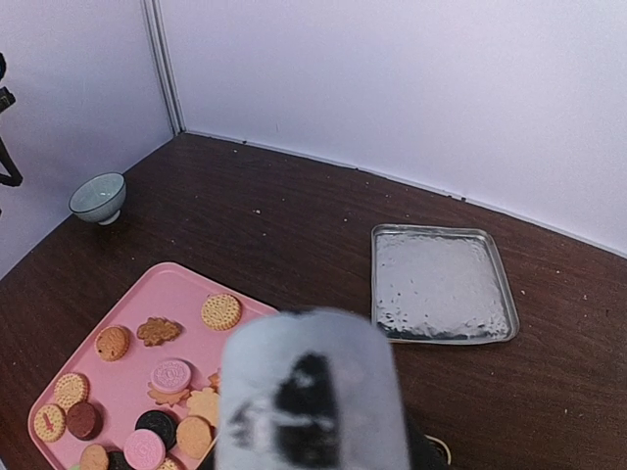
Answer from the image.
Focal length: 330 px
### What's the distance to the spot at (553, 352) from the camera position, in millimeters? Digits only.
317

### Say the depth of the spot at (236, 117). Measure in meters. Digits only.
0.692

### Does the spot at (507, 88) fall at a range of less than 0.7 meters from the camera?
Yes.

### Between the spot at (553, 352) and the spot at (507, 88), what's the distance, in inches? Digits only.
14.7

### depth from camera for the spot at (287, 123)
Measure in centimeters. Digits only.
64.4

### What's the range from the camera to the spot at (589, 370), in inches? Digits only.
11.4

